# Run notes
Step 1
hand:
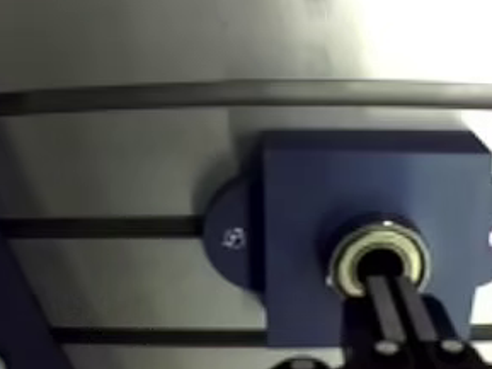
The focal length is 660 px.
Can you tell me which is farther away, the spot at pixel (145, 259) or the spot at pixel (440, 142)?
The spot at pixel (145, 259).
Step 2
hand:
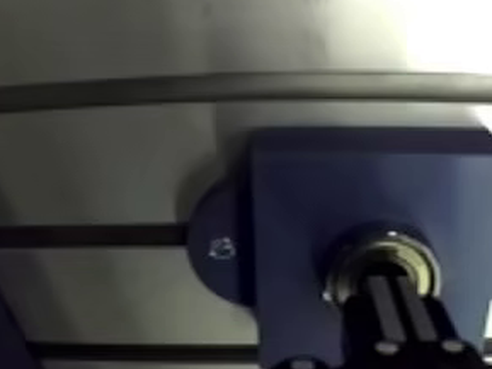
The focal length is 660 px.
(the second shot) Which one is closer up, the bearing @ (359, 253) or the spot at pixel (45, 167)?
The bearing @ (359, 253).
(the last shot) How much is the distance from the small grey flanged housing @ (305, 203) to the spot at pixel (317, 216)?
5mm.
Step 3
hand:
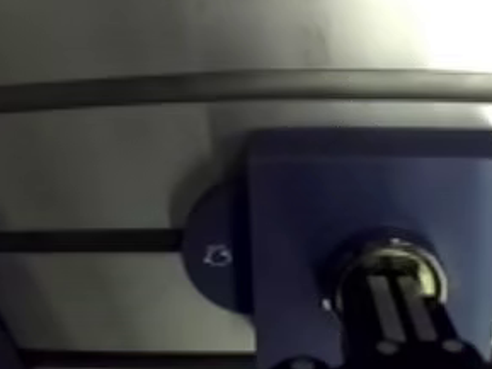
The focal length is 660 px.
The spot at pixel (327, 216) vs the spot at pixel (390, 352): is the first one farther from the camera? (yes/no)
Yes.
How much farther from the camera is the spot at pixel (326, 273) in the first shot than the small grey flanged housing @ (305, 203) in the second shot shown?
31mm.
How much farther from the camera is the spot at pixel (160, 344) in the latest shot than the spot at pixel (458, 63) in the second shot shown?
36mm.
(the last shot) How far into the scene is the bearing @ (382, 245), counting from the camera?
173mm.
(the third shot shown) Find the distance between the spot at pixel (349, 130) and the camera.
187mm.
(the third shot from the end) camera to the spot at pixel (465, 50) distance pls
212mm.
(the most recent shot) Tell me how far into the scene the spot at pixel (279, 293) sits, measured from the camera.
186mm.
